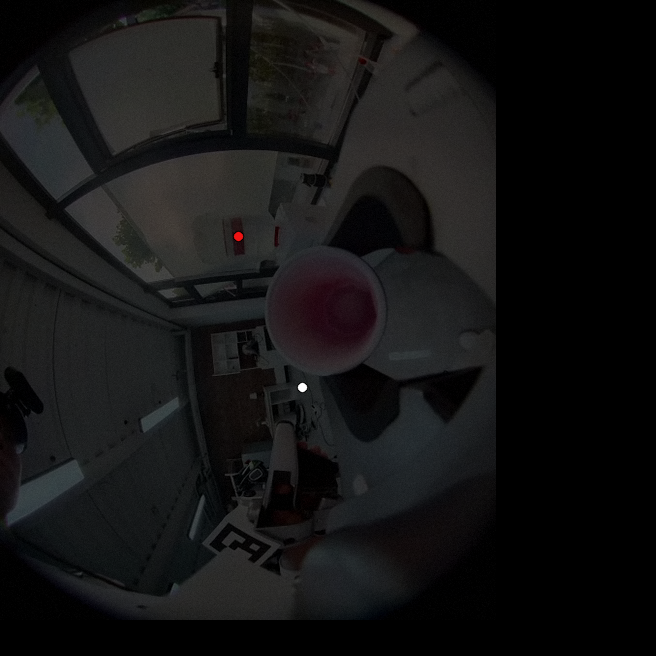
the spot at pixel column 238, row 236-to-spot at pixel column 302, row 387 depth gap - 207 cm
